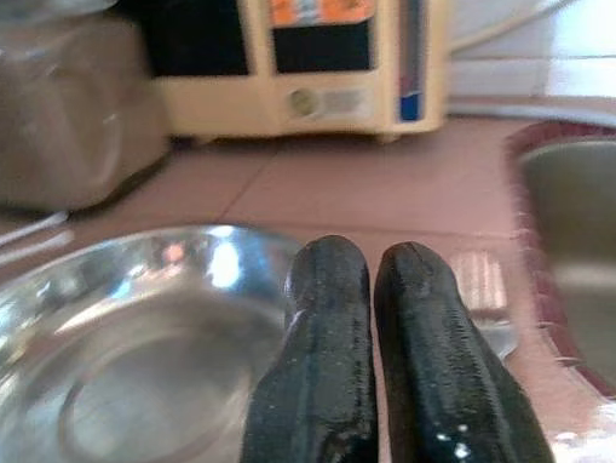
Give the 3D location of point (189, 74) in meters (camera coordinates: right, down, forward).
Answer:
(-0.087, -0.115, 0.366)

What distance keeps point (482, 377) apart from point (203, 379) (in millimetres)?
163

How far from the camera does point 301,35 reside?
33.3 cm

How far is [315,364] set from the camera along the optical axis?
63 millimetres

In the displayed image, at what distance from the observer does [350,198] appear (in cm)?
32.8

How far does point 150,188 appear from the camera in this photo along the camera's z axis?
362mm

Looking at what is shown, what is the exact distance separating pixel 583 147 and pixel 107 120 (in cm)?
36.5

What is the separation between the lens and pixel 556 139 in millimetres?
395

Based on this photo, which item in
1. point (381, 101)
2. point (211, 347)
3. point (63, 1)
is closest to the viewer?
point (211, 347)

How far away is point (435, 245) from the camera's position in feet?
0.893

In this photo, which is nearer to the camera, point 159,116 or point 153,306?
point 153,306

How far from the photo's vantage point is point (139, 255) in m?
0.245

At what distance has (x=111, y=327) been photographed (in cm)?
23.5

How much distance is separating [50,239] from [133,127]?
0.299 feet

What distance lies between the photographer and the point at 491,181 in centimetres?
33.2

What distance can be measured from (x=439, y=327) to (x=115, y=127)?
0.307 metres

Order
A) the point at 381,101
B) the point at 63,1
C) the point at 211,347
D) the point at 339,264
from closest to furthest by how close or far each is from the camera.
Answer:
the point at 339,264, the point at 211,347, the point at 63,1, the point at 381,101

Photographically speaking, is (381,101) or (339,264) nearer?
(339,264)

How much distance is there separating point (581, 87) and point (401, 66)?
0.236 metres

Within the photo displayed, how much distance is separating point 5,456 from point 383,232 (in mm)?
206

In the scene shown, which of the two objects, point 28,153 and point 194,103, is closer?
point 28,153

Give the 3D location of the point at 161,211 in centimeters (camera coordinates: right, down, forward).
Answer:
(-9.8, -1.3, 33.3)

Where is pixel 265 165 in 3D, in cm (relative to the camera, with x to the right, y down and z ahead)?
(-3.2, -5.1, 37.9)
